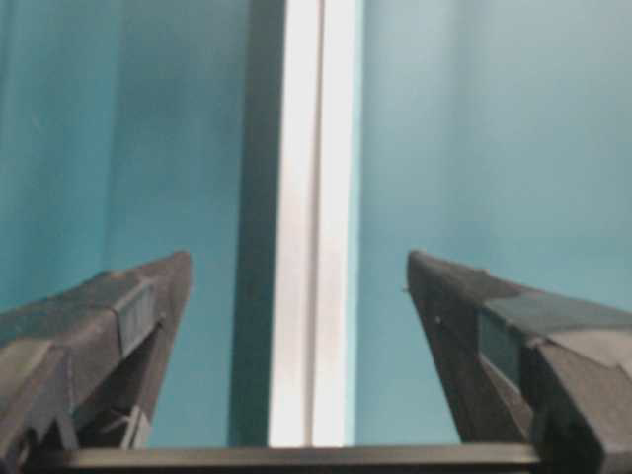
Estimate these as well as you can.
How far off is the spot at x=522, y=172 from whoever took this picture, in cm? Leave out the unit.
33.7
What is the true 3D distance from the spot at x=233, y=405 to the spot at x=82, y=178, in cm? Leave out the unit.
14.7
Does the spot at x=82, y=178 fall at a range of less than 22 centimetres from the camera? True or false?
False.
